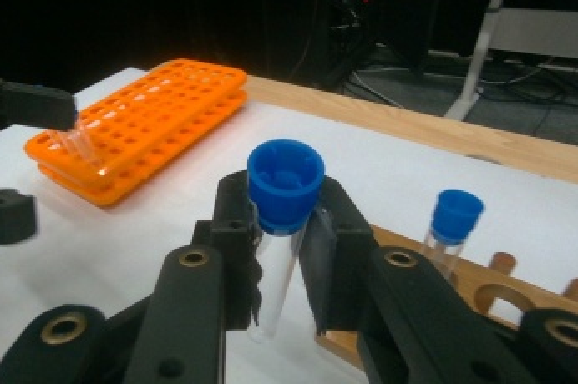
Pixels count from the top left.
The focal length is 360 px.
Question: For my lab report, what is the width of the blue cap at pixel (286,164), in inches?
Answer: 0.6

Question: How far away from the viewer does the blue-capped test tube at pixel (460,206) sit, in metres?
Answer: 0.139

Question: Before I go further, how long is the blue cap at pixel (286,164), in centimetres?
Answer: 2.1

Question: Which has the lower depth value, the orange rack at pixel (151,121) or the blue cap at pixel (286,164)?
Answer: blue cap

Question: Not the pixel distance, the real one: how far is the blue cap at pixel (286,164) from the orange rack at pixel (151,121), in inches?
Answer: 12.7

